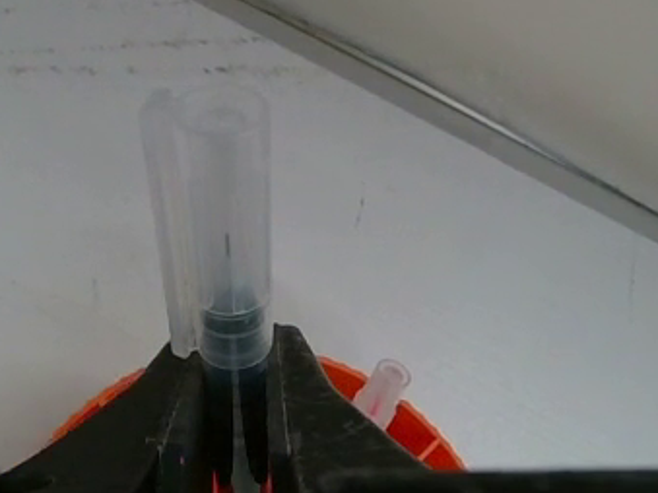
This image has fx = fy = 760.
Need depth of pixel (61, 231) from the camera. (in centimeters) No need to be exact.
32 centimeters
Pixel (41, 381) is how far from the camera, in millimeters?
296 millimeters
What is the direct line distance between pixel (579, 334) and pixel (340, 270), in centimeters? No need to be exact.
12 centimeters
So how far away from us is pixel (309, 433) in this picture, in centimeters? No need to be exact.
9 centimeters
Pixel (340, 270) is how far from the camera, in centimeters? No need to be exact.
35 centimeters
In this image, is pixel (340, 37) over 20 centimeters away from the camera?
yes
